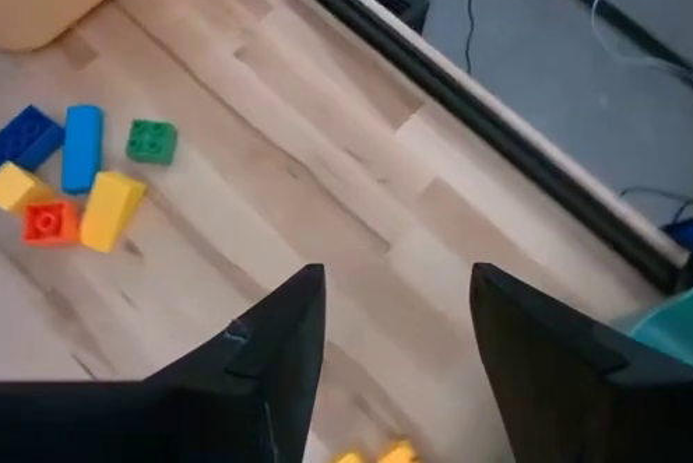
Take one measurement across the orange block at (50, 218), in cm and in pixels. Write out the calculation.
Real size: about 3.5 cm
Edges: (50, 202), (50, 245)
Size in the image = 245 - 202 = 43 px
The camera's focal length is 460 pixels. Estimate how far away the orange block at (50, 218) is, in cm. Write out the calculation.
Distance = focal length * real size / size in the image = 460 * 3.5 / 43 = 37.4 cm
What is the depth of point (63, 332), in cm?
34.9
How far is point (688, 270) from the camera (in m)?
0.361
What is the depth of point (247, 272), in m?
0.368
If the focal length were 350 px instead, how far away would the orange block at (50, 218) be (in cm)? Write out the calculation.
Distance = focal length * real size / size in the image = 350 * 3.5 / 43 = 28.5 cm
